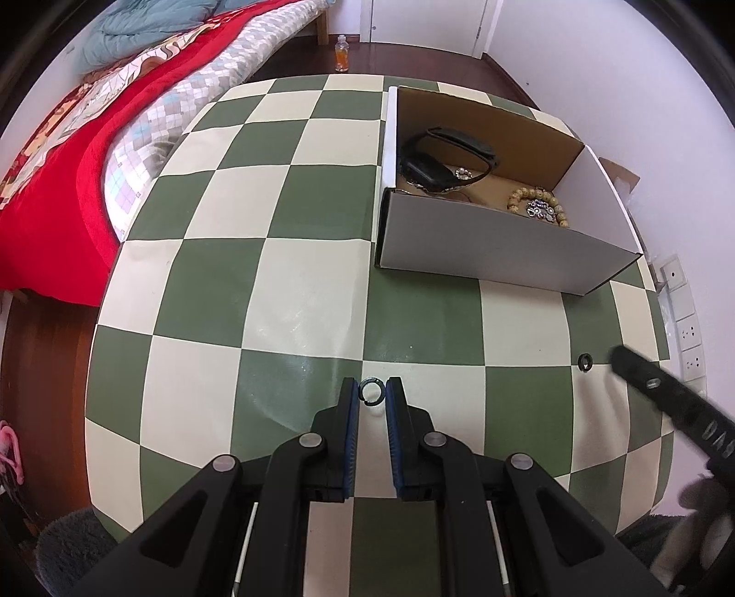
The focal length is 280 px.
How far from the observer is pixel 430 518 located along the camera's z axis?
0.129 metres

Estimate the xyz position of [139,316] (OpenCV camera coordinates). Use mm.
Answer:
(-172, 4, 160)

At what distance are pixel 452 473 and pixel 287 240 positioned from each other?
17.3 centimetres

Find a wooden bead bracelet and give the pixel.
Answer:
(537, 206)

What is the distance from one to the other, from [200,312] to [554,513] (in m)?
0.205

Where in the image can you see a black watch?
(440, 160)

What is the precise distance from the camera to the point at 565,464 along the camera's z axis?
14.0 centimetres

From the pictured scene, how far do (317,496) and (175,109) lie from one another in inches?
19.21

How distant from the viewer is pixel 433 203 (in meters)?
0.119

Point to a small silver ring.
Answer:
(371,392)

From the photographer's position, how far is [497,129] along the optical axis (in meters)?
0.176

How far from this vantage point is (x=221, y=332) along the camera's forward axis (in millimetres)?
161

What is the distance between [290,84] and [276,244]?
277 millimetres

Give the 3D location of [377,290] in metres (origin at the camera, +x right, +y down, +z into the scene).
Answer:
(0.005, -0.013, 0.176)

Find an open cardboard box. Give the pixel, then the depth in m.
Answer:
[496, 250], 0.148 m

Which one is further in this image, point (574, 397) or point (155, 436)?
point (574, 397)

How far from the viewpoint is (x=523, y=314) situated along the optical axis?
0.578ft

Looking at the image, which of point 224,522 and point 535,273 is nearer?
point 224,522

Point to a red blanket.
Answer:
[55,183]

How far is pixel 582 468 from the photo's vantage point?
13.7cm

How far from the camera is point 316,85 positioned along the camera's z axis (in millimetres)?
275

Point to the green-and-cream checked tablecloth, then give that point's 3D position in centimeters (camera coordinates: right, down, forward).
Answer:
[206, 321], at (-10.6, 0.7, 16.3)

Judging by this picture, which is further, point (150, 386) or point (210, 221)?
point (210, 221)
